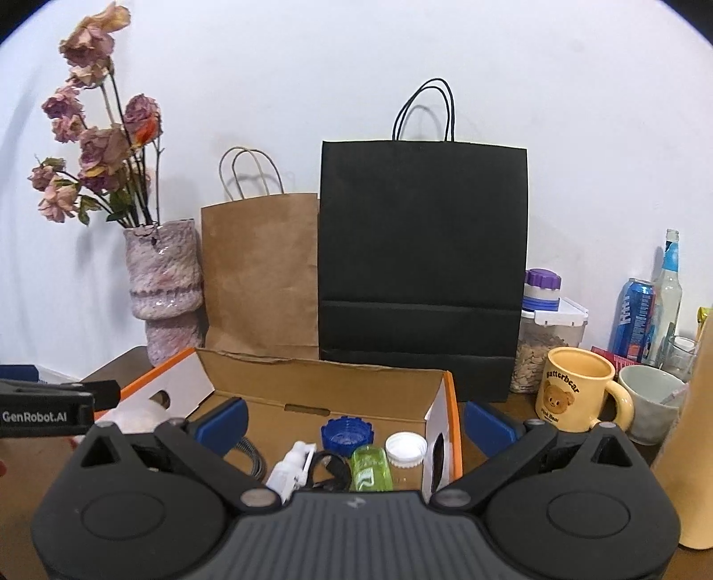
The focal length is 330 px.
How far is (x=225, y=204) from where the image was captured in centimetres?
45.7

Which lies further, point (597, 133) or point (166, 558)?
point (597, 133)

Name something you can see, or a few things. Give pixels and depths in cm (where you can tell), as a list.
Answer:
- white cap (404, 449): 30.2 cm
- seed jar (545, 343): 39.0 cm
- green bottle (369, 466): 25.9 cm
- yellow bear mug (575, 387): 31.0 cm
- grey cup (650, 401)
- white spray bottle (294, 465): 26.6 cm

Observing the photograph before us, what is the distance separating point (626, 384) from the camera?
0.289 metres

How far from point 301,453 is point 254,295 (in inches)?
10.18

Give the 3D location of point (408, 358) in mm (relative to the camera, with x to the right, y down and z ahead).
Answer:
(64, 46, 413)

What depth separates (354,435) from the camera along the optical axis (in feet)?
1.039

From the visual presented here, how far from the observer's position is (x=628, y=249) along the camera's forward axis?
1.391 feet

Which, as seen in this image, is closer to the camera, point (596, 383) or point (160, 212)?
point (596, 383)

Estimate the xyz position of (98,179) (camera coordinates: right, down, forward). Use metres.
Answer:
(-0.350, -0.192, 0.311)

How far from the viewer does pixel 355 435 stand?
0.317 metres

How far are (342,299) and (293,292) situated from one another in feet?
0.285

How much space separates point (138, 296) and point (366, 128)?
432mm

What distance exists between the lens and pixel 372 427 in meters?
0.363

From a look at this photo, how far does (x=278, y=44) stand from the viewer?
399 millimetres

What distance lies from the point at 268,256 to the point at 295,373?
17.4cm

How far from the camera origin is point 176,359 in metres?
0.366

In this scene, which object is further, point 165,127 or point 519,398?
point 165,127
